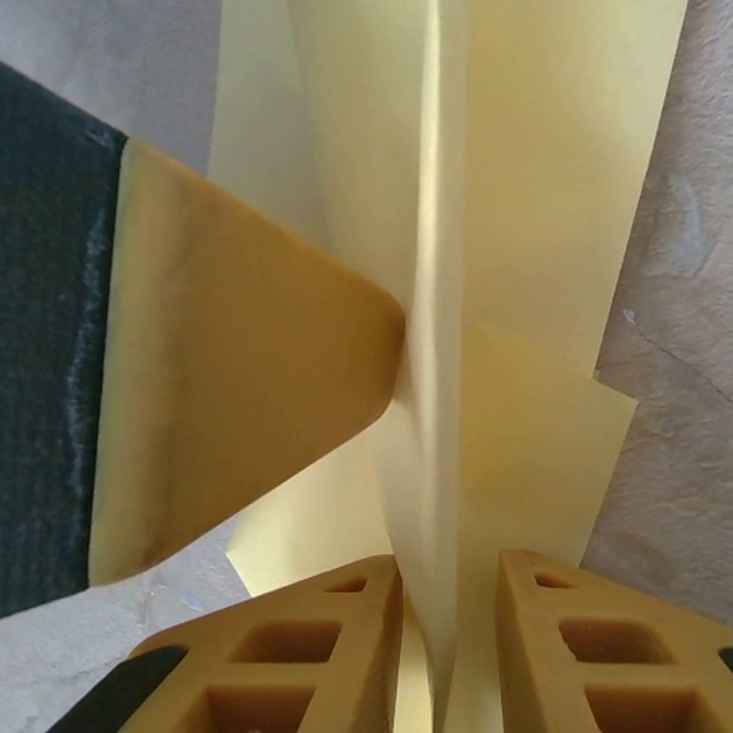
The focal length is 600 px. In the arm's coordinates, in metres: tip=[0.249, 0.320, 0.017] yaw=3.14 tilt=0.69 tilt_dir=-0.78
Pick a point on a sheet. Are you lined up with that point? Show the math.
Sheet: at (483, 229)
Going straight down, the gripper lands at: (452, 579)
Error right in the image ≈ 0.006 m
Error up in the image ≈ 0.054 m
Image right, in the arm's axes = (cos(yaw), sin(yaw)) = (cos(3.14), sin(3.14)) = (-1.000, 0.002)
Image up, in the arm's axes = (-sin(yaw), cos(yaw)) = (-0.002, -1.000)
Move = error right × image right + error up × image up = 0.006 × (-1.000, 0.002) + 0.054 × (-0.002, -1.000) = (-0.006, -0.054) m
Target = tip + move = (0.249, 0.320) + (-0.006, -0.054) = (0.243, 0.266) m
Length of the move = √((-0.006)² + (-0.054)²) = 0.054 m
Lined up (within 0.02 m)? 0.054 ≥ 0.02, so no
